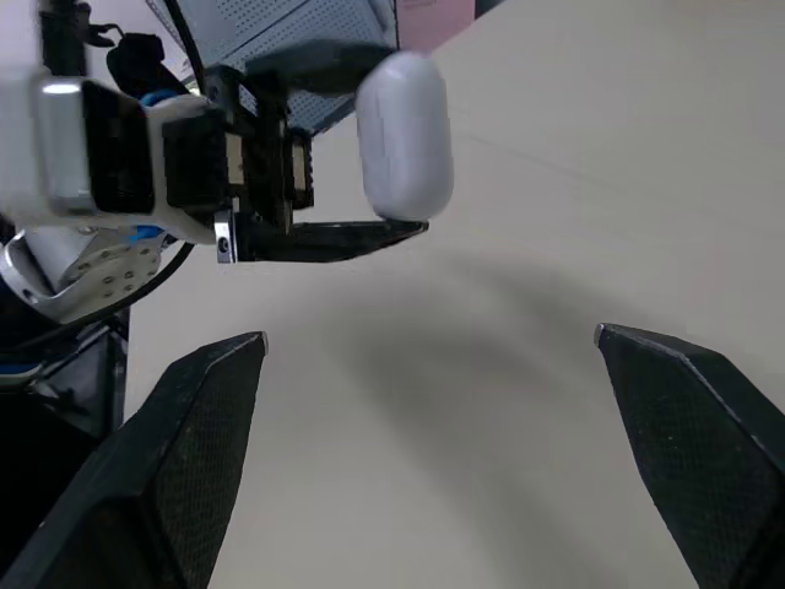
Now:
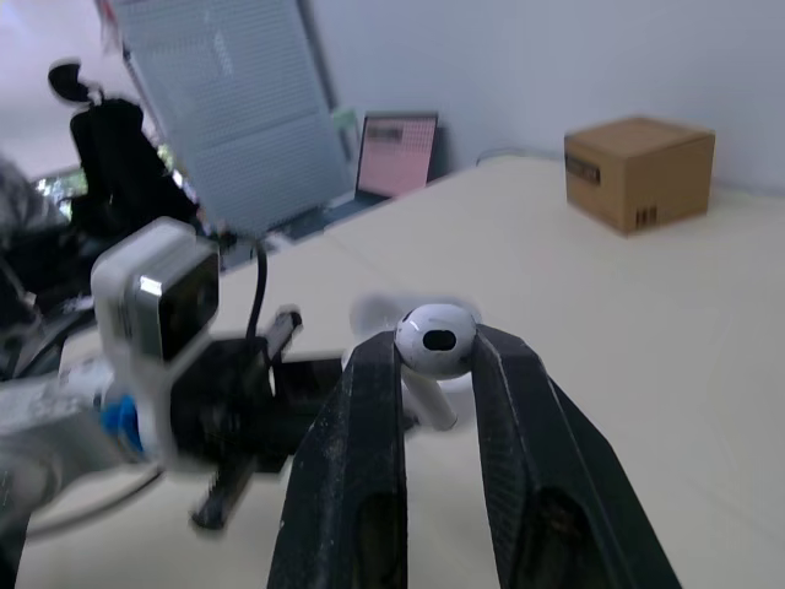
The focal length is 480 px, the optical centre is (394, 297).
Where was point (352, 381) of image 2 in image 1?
on the gripper
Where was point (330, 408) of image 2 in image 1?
on the gripper
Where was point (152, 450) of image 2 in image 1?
moved
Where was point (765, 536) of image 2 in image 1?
out of view
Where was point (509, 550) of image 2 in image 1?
on the gripper
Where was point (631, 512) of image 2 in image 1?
on the gripper
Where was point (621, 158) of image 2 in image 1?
out of view
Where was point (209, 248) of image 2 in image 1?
moved
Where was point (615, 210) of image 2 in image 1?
out of view
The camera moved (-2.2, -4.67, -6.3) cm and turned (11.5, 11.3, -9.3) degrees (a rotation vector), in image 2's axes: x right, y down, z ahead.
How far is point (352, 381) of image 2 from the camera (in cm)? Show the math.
Same point in image 1: it moves with the camera, so can't triangulate
Depth by eye ≈ 7.6 cm
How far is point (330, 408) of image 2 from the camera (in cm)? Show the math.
Same point in image 1: it moves with the camera, so can't triangulate
Depth by eye ≈ 7.2 cm
